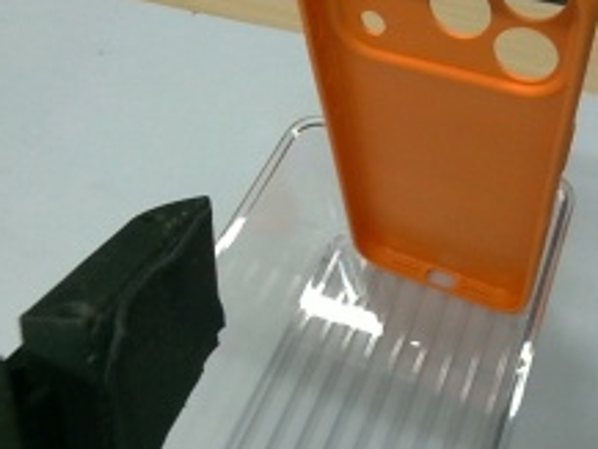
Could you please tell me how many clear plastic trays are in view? There is one clear plastic tray in view.
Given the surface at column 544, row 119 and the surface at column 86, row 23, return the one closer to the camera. the surface at column 544, row 119
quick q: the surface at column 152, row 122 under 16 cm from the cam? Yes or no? no
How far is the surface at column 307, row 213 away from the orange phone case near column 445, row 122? 12 cm
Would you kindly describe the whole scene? An orange phone case with camera cutouts is positioned over a clear, ribbed plastic tray on a pale surface. A dark gripper finger reaches in from the lower left, and a strip of light wood-like surface shows along the top.
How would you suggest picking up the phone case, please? Grip it gently by its side edges, since it looks thin and may flex if squeezed hard.
